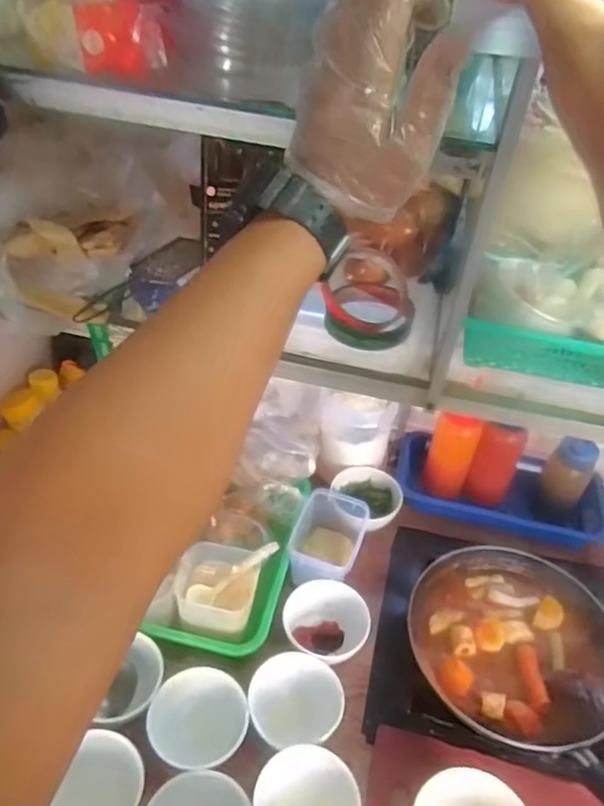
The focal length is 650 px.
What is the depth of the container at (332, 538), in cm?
79.4
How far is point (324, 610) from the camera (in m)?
0.697
